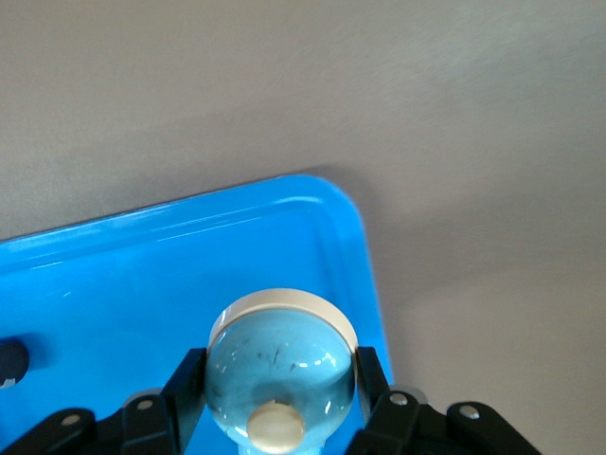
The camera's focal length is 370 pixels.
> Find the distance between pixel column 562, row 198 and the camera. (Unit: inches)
about 9.1 in
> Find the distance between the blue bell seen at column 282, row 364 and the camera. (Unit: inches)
about 4.9 in
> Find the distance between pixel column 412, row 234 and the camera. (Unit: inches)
about 9.4 in
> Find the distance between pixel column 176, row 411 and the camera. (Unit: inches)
about 4.6 in
